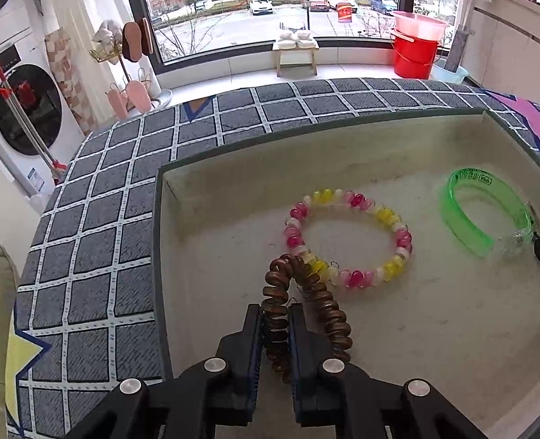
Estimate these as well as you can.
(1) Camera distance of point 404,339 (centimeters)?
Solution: About 11.5 centimeters.
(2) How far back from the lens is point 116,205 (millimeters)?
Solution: Maybe 202 millimeters.
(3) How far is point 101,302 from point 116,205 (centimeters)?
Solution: The distance is about 8.6 centimeters.
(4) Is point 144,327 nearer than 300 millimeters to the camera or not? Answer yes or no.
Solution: yes
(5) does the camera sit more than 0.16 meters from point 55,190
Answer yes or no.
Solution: yes
